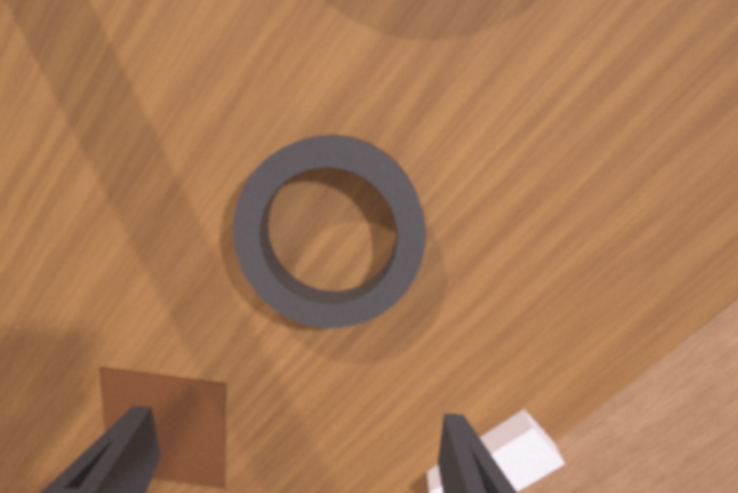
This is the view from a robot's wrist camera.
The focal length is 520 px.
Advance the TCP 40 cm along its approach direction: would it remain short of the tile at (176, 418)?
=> No
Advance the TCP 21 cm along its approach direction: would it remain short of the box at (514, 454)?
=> No
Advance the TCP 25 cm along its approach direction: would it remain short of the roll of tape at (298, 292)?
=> No
